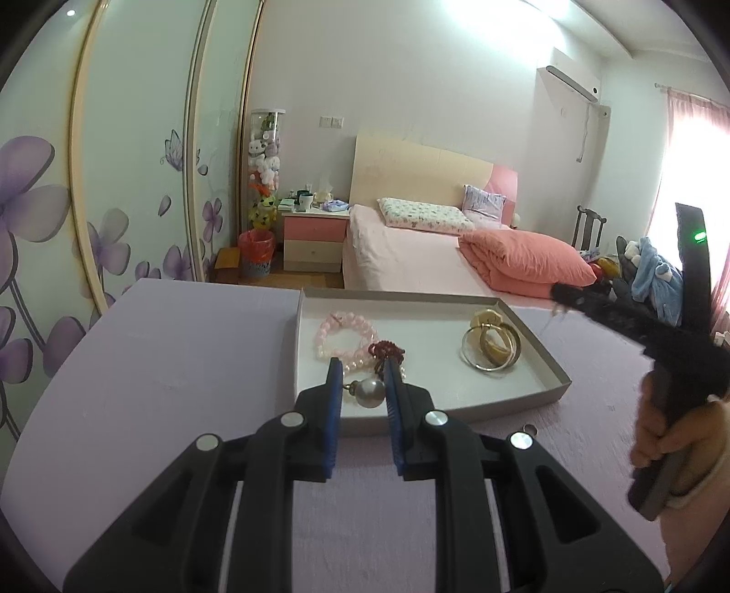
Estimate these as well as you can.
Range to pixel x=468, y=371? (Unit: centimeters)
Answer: 32
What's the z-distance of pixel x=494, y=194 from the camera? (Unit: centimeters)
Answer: 207
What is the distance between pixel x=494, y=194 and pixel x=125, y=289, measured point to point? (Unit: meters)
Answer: 2.52
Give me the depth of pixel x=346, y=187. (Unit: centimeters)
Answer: 208
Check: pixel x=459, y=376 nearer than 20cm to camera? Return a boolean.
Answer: false
